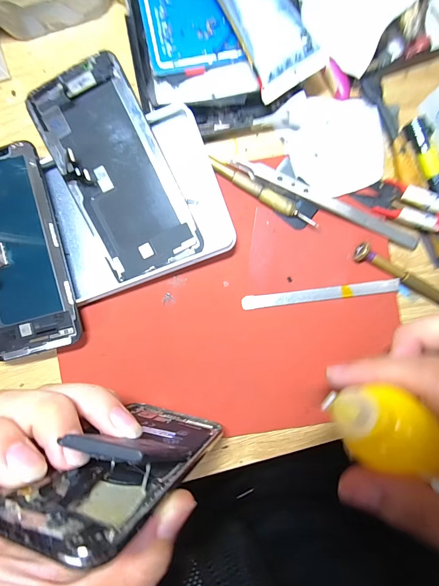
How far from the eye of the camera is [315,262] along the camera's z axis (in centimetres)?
23.5

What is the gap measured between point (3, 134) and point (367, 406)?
0.974ft

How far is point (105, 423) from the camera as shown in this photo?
5.77 inches

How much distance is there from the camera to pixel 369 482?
0.135 meters

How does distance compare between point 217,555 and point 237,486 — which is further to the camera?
point 237,486

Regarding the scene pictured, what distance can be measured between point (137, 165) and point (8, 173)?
9.0 centimetres

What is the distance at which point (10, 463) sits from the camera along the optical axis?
0.370ft

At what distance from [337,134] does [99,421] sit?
0.239m

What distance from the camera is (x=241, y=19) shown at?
0.648 feet

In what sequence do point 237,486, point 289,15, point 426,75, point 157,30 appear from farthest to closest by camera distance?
point 237,486 > point 426,75 > point 157,30 > point 289,15

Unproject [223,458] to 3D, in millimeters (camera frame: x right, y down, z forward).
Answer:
(3, 124, 244)

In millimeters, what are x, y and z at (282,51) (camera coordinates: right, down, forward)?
(39, -148, 199)

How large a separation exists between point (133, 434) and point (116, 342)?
0.328 ft

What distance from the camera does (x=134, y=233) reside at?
222 mm

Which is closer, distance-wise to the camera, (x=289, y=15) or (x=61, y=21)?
(x=289, y=15)

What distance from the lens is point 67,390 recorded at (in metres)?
0.146

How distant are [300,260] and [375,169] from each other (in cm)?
8.2

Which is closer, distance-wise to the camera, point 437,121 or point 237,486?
point 437,121

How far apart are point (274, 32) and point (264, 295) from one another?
164 mm

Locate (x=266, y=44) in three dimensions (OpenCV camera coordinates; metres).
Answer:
(0.029, -0.152, 0.199)

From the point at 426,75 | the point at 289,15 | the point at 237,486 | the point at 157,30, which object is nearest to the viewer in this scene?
the point at 289,15

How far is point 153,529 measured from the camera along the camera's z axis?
4.77 inches

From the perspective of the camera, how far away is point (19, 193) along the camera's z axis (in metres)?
0.220
